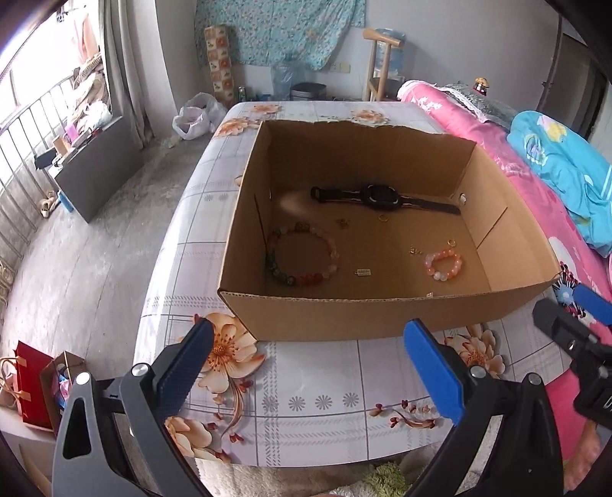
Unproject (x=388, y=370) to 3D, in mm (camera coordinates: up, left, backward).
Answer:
(-107, -78, -194)

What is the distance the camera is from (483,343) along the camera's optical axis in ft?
0.650

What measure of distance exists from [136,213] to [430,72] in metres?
2.420

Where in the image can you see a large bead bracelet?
[302, 254]

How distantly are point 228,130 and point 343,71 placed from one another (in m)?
1.687

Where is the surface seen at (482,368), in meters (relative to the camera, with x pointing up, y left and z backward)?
(-0.041, -0.065, -0.062)

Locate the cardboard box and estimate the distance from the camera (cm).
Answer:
(382, 317), 14.4 cm

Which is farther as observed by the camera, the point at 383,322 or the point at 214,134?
the point at 214,134

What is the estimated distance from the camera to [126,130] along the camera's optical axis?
97.0 cm

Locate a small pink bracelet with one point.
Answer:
(443, 264)

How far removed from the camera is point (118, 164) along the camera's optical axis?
3.285 feet

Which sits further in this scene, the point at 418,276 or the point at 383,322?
the point at 418,276

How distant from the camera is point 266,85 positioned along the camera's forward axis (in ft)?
5.190

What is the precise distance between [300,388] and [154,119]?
1.920 metres

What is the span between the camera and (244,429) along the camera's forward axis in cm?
16.3

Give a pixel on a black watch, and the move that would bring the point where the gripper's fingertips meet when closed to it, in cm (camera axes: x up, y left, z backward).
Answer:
(382, 196), offset (11.6, -10.2, -16.6)

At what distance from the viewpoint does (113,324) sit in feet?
2.099

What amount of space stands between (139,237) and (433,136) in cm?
111.0

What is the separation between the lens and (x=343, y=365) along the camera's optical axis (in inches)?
7.84

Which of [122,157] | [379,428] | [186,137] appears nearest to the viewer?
[379,428]

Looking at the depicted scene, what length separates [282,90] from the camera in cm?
147.0
